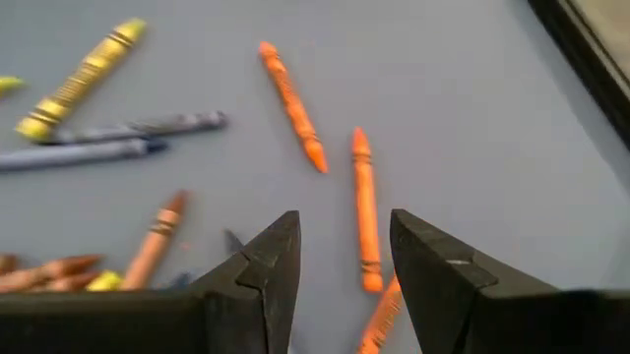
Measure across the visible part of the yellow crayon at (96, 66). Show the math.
True size ≈ 9.3 cm
Edge pixels: (26, 137), (143, 20)
Size in pixels = √((143 - 26)² + (137 - 20)²) = 165 px
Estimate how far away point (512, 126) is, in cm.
22.3
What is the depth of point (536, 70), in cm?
25.2
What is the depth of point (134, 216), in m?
0.15
